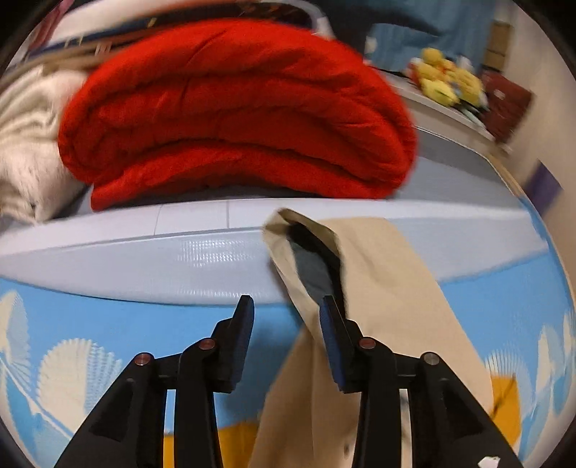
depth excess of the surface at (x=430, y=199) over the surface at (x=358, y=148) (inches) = 5.4
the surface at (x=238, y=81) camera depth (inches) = 6.6
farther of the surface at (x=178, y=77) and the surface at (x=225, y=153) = surface at (x=225, y=153)
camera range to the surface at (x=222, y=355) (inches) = 2.9
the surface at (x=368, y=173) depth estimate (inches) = 11.1
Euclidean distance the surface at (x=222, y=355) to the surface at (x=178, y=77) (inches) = 9.2
